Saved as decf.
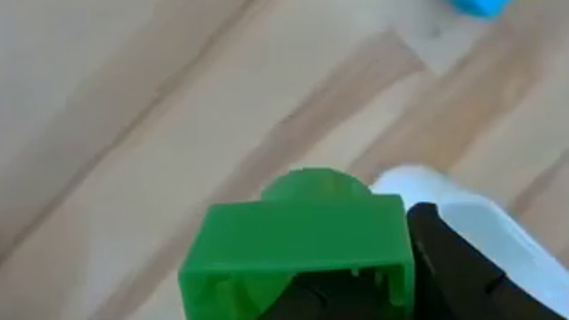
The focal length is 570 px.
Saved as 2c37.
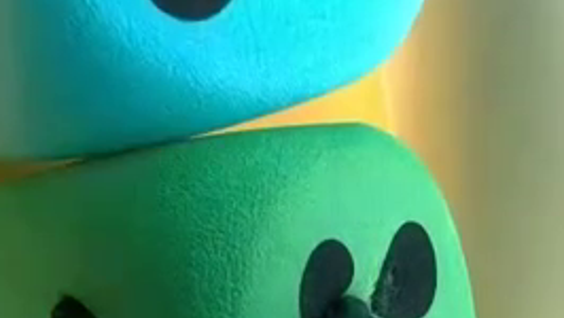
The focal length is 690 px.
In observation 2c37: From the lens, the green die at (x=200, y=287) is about 8.5 centimeters away.
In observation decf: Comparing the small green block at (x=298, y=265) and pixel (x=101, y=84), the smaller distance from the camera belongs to the small green block at (x=298, y=265).
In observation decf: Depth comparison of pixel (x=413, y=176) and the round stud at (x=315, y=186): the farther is pixel (x=413, y=176).
